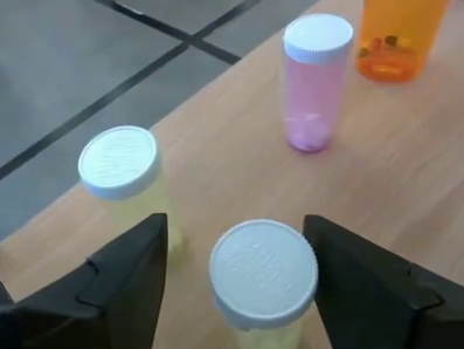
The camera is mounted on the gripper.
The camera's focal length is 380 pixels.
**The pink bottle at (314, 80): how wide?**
2.4 centimetres

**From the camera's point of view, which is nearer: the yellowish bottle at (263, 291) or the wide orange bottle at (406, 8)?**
the yellowish bottle

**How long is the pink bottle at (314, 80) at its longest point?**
6.3 centimetres

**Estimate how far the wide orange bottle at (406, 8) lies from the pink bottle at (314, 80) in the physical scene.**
7.1 centimetres

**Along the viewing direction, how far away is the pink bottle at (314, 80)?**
15.7 centimetres

